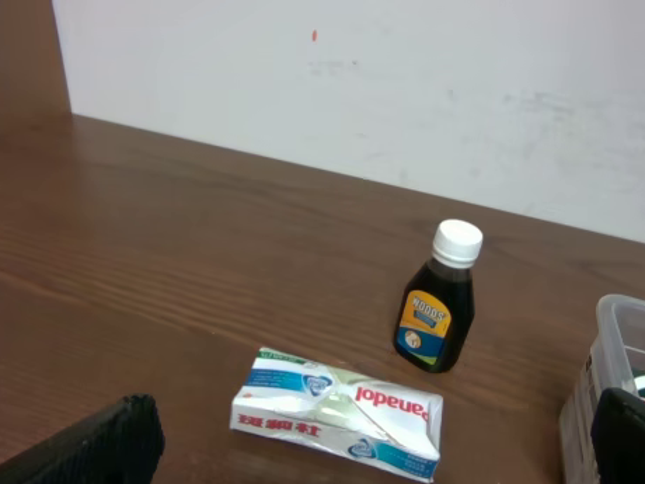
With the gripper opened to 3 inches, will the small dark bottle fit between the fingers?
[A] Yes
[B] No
A
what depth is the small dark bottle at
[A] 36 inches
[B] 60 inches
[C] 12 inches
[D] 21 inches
C
